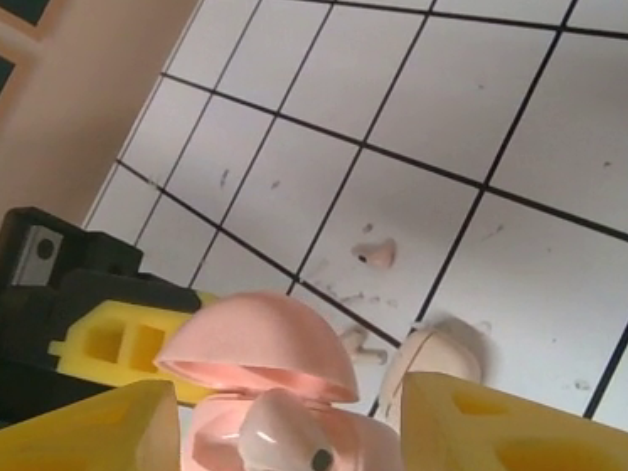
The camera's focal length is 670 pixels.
Which side of the tile near x=622, y=120 do I put my fingers on to slide it farther from the gripper, left or right, in the camera view?

Left.

A stop to keep the tile near x=622, y=120 from being dragged toward the gripper should go on which side of the tile near x=622, y=120, left or right, in the camera's view?

Left.

If this image were a map with north pointing up, which of the tile near x=622, y=120 or the earbud near x=285, y=451 would lie further north?

The tile.

Adding atmospheric haze in post, where far objects fade toward gray, which of the earbud near x=285, y=451 or the tile near x=622, y=120 would fade more toward gray?

The tile.

Trimming the image from the bottom edge upward, which of the tile near x=622, y=120 or the earbud near x=285, y=451 stays visible longer?

The tile.

